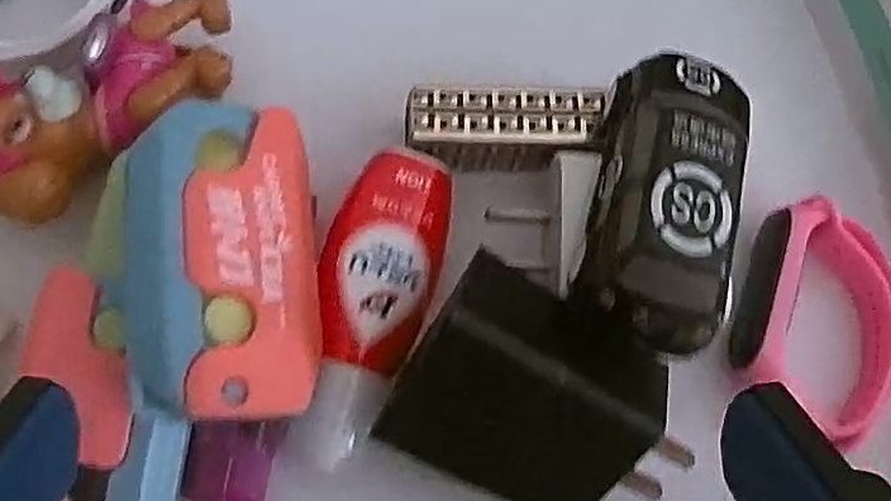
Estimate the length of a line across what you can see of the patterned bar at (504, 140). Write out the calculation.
Physical size ≈ 2.1 cm
Edges: (504, 86), (504, 171)
Size in the image = 171 − 86 = 85 px
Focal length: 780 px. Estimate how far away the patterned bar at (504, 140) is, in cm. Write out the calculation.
Depth = focal length × physical size ÷ size in the image = 780 × 2.1 ÷ 85 = 19.3 cm
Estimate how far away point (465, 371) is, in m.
0.146
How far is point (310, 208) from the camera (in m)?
0.186
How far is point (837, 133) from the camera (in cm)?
21.2
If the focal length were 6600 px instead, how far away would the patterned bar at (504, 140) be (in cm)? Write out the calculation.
Depth = focal length × physical size ÷ size in the image = 6600 × 2.1 ÷ 85 = 163.1 cm
